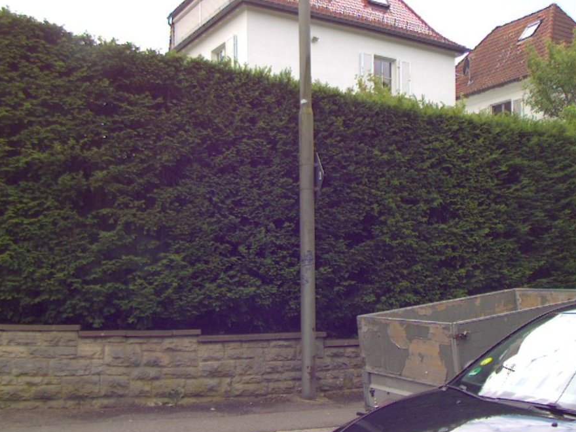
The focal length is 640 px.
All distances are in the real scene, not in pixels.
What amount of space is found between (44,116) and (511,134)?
653cm

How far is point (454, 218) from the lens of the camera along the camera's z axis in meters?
9.20

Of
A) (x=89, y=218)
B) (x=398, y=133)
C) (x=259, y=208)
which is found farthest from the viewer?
(x=398, y=133)

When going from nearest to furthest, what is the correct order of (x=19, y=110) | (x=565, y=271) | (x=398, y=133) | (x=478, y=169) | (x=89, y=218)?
(x=19, y=110) → (x=89, y=218) → (x=398, y=133) → (x=478, y=169) → (x=565, y=271)

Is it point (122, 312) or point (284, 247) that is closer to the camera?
point (122, 312)

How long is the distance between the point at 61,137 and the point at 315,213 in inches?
123

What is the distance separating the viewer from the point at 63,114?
7118mm

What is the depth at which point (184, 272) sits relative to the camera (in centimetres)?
724

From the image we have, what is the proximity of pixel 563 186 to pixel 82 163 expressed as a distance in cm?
735

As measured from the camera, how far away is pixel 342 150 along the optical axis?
8450 millimetres

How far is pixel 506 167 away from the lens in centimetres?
962

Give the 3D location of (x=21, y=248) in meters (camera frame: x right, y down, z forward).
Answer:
(-2.85, 0.34, 6.85)

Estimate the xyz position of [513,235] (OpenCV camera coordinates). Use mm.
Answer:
(3366, 289, 9729)

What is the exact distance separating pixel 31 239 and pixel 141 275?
120 cm

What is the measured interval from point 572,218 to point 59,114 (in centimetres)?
778

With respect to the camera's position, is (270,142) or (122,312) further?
(270,142)

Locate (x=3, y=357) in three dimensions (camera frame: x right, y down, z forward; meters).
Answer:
(-3.00, 1.43, 6.64)

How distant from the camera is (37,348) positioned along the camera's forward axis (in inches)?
265

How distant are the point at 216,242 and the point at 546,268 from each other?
566 centimetres

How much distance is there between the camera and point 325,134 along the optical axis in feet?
27.1

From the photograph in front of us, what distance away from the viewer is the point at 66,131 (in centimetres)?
679

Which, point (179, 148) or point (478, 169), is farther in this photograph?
point (478, 169)

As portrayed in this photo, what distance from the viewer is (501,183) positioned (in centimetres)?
969
